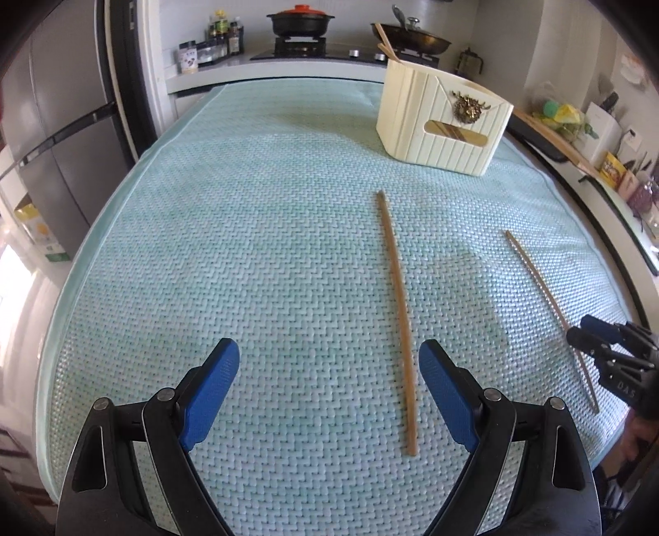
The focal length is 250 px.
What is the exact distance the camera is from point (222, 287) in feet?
0.56

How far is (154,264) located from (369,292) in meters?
0.18

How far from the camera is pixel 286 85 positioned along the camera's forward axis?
0.51 meters

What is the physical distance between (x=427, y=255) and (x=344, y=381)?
4.96 inches

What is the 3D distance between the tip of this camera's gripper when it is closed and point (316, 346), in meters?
0.03

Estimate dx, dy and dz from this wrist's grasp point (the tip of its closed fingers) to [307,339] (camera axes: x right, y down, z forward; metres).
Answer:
(-0.012, 0.006, 0.024)

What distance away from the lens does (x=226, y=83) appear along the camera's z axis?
1.737 ft

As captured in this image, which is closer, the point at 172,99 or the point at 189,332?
the point at 189,332

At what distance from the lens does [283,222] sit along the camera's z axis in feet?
0.70

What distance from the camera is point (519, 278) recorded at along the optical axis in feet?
0.65

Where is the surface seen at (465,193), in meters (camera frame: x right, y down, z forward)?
(0.165, -0.096, 0.263)

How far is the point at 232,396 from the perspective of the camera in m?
0.13

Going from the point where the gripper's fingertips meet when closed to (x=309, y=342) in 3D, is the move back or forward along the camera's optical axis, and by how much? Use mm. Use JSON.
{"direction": "forward", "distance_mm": 23}

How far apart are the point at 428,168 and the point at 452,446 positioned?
308 mm

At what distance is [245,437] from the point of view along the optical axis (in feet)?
0.38

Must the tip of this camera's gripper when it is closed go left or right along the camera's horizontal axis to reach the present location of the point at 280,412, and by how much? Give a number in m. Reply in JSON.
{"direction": "left", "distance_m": 0.026}

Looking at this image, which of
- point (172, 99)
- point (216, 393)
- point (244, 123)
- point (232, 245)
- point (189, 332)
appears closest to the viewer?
point (216, 393)

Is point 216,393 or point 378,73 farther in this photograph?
point 378,73

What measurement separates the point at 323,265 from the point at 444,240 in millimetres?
116

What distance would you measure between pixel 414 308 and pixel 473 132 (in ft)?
0.81

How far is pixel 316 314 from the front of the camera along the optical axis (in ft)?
0.54

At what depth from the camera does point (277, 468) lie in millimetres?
106

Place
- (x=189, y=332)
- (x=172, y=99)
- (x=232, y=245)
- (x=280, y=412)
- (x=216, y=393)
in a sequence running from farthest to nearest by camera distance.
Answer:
(x=172, y=99) → (x=232, y=245) → (x=189, y=332) → (x=280, y=412) → (x=216, y=393)

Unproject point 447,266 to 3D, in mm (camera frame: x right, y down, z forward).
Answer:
(100, -5, 197)

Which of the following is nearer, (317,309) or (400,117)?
(317,309)

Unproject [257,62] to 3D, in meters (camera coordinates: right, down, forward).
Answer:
(-0.195, -0.581, 0.507)

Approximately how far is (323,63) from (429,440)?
781 millimetres
